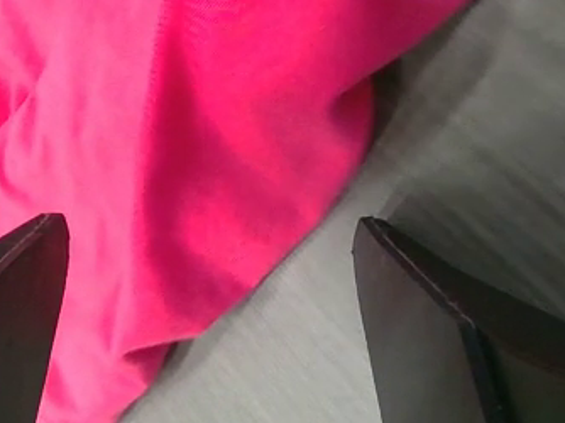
Input: Tell me how far into the scene the surface at column 523, row 171 sits, measured from the camera. Answer in inches. No need to be exact.
Output: 5 inches
Input: What's the depth of the surface at column 430, row 405 in this frame? Answer in inches. No need to be exact.
Output: 4 inches
Input: Which is at a greater distance from the camera, the surface at column 14, row 241 or the surface at column 154, row 346?
Output: The surface at column 154, row 346
Input: dist the surface at column 154, row 346 to the surface at column 335, row 296? Answer in inches. No need to be exact.
Output: 3 inches
Input: What's the as-the-crow-flies distance from the surface at column 14, row 241 to the surface at column 430, row 405? Answer in inches. No need to be exact.
Output: 3 inches
Input: how far the surface at column 285, row 134 from the surface at column 523, row 171
Answer in inches. No need to be exact.
Output: 2 inches
Input: From the camera's viewpoint, is the surface at column 335, row 296 closer in than the surface at column 285, row 134?
Output: No
